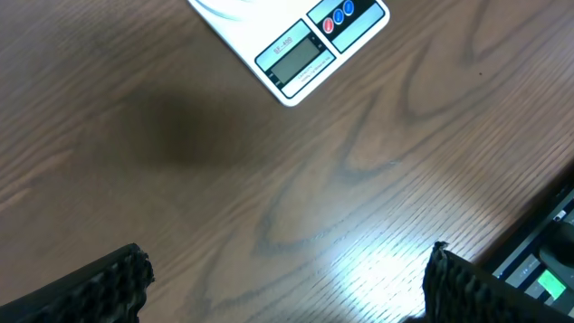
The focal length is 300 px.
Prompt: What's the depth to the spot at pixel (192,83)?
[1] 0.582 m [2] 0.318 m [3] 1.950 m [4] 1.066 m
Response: [2] 0.318 m

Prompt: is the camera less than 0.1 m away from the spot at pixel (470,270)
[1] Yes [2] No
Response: [1] Yes

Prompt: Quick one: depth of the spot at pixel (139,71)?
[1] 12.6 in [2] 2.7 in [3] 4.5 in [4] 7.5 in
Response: [1] 12.6 in

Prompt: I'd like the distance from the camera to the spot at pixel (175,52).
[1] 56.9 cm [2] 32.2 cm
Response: [2] 32.2 cm

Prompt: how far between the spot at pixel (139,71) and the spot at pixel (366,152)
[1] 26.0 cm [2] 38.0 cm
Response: [1] 26.0 cm

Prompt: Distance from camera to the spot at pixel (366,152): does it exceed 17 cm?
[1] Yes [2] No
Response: [1] Yes

